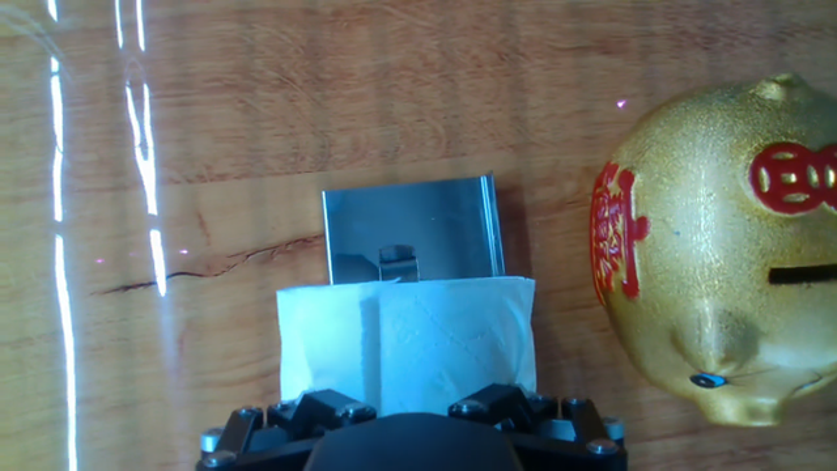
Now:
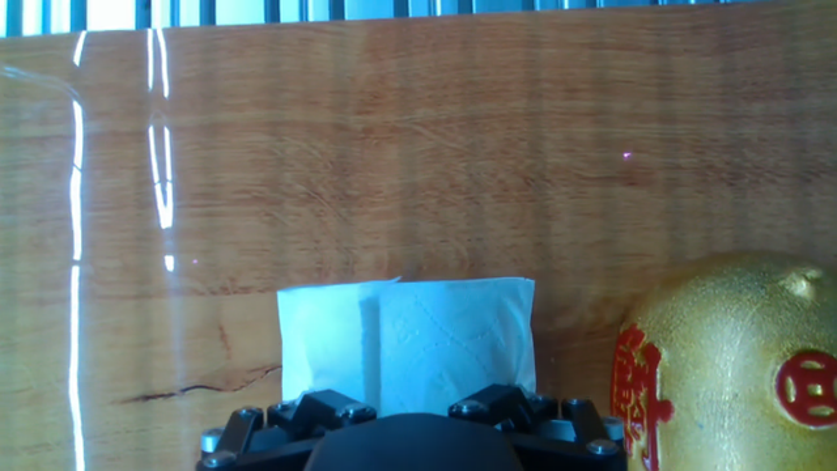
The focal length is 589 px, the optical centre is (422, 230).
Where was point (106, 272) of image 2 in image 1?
[82, 166]
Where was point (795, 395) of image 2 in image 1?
[769, 185]
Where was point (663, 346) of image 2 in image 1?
[637, 168]
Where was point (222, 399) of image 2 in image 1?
[204, 285]
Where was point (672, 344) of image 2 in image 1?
[645, 164]
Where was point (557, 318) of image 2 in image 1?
[537, 189]
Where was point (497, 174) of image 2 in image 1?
[470, 50]
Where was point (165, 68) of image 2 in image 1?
out of view
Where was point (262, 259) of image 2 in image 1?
[237, 146]
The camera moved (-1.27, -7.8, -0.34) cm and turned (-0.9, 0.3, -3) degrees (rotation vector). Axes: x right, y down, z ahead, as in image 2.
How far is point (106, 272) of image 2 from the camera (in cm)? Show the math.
In image 1: (82, 166)
Lens distortion: small
Without the rotation = (82, 166) rotated by (0.9, -0.3, 3) degrees = (81, 139)
Disparity in y = 139 - 272 = -133 px
Pixels from centre = 139 - 230 = -91 px
Depth = (focal length · move down - pixels from centre · move ahead) / disparity = (589 · (-7.8) - (-91) · (-0.34)) / (-133) = (-4594.2 - 30.94) / (-133) = -4625.14 / (-133) = 34.8 cm
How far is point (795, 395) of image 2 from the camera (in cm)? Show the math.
In image 1: (769, 185)
Lens distortion: small
Without the rotation = (769, 185) rotated by (0.9, -0.3, 3) degrees = (767, 194)
Disparity in y = 194 - 395 = -201 px
Pixels from centre = 194 - 230 = -36 px
Depth = (focal length · move down - pixels from centre · move ahead) / disparity = (589 · (-7.8) - (-36) · (-0.34)) / (-201) = (-4594.2 - 12.24) / (-201) = -4606.44 / (-201) = 22.9 cm
